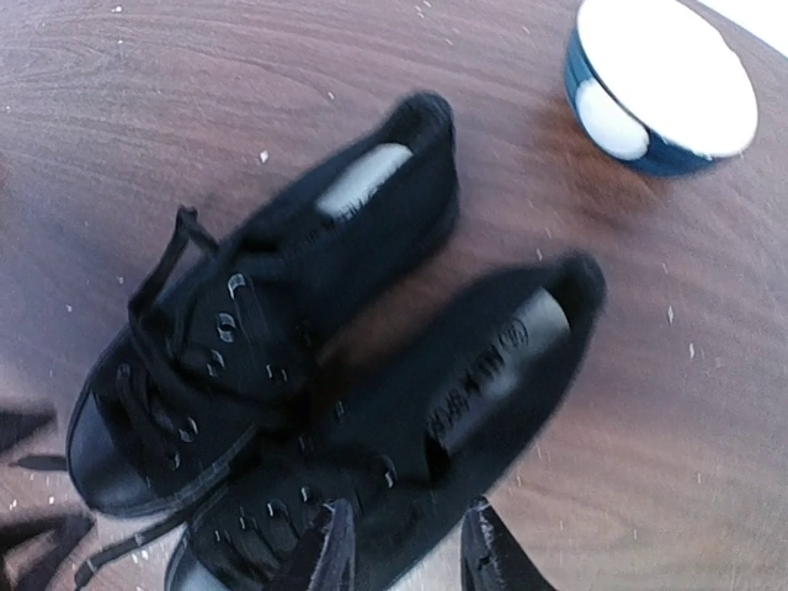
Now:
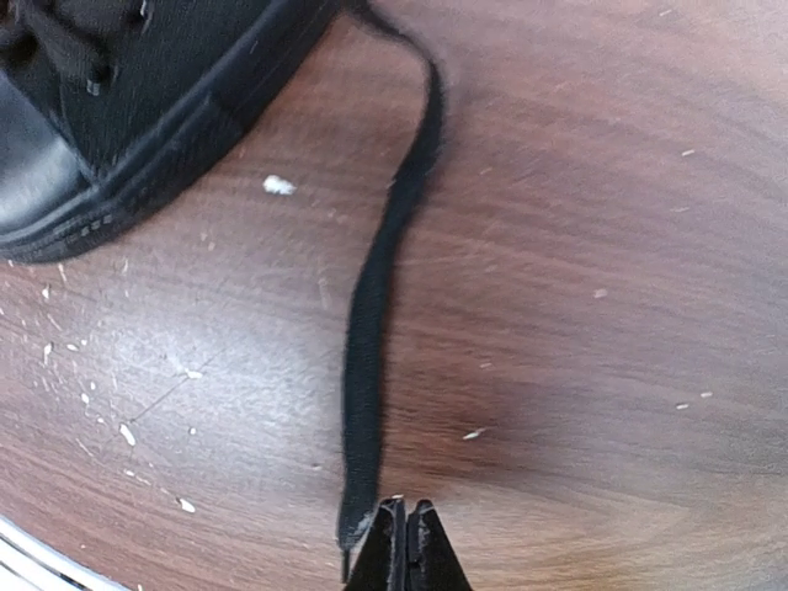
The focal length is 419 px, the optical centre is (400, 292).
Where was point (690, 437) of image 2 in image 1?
out of view
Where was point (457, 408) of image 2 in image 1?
out of view
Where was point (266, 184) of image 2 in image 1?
out of view
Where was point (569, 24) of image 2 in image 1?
[563, 559]
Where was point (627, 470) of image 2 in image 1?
out of view
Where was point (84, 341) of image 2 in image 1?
out of view
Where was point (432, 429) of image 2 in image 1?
out of view
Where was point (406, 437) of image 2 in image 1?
out of view
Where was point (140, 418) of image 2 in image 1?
out of view
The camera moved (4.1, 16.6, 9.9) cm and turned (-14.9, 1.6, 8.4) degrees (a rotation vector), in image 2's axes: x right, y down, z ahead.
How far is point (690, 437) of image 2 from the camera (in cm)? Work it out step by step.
In image 1: out of view, so can't triangulate
Estimated depth ≈ 12.3 cm
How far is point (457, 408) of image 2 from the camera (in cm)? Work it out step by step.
In image 1: out of view, so can't triangulate
Estimated depth ≈ 12.2 cm
